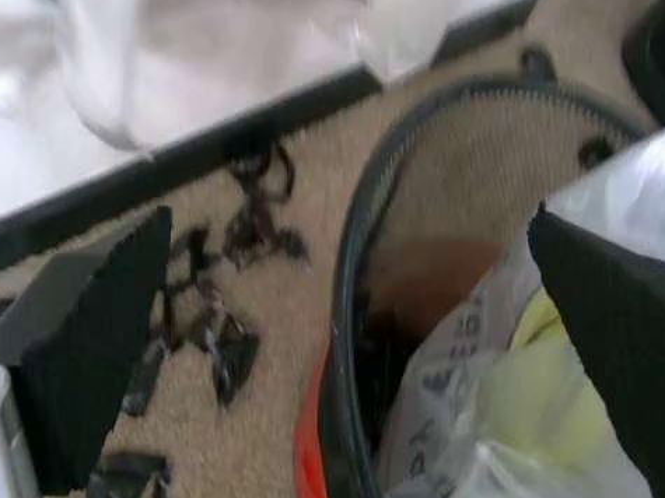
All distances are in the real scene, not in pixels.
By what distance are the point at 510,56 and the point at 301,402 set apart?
1.584ft

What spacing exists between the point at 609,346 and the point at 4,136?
375mm

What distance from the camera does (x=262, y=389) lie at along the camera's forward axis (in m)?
0.42

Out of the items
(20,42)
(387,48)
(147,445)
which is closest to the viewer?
(20,42)

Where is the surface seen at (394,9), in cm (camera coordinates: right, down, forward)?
(3.9, -11.6, 29.1)

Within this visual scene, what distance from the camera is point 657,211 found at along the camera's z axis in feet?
0.81

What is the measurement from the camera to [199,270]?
17.30 inches

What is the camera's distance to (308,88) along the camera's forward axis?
48.7cm

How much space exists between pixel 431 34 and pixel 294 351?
0.822 ft

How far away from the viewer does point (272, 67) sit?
0.42 meters

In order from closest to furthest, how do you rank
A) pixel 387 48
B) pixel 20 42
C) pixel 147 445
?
pixel 20 42 < pixel 387 48 < pixel 147 445

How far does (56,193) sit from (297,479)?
0.28 metres

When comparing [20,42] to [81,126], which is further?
[81,126]

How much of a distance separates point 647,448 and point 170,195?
0.44m

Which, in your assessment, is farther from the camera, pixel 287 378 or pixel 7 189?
pixel 287 378

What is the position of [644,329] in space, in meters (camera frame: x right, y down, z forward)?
(0.058, 0.011, 0.088)

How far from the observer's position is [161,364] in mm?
404

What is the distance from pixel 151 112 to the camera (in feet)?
1.24

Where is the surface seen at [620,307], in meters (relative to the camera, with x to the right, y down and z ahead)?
(0.058, 0.009, 0.094)

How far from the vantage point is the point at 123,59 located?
0.644 feet

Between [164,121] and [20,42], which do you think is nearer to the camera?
[20,42]

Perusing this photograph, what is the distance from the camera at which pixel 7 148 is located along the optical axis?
324mm

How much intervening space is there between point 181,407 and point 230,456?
0.05 metres
